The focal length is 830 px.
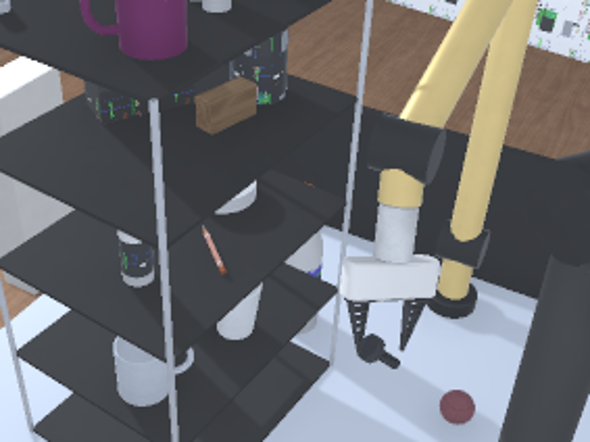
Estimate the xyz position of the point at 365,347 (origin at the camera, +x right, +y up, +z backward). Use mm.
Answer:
(94, -170, -1126)

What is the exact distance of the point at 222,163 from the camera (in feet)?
3.33

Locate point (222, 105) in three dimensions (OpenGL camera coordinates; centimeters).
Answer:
(-9.3, 14.7, -105.4)

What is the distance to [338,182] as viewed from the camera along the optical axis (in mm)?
1733

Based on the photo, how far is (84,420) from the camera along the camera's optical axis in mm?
1340

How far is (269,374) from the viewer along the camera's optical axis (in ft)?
4.74

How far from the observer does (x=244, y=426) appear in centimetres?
135.0

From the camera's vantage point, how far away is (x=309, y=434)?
135.2 cm

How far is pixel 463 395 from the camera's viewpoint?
1.37m

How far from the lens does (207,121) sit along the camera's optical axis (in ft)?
3.48

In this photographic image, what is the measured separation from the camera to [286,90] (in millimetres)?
1172
